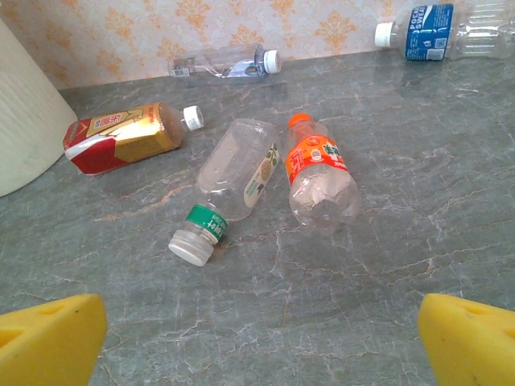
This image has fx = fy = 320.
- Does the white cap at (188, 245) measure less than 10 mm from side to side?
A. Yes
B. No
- B
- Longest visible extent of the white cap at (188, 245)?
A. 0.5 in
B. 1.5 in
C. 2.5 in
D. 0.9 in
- B
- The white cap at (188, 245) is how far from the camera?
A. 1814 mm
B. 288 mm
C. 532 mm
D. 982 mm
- B
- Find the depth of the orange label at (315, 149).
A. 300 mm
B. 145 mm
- A
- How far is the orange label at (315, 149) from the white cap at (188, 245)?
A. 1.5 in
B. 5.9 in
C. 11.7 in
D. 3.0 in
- B
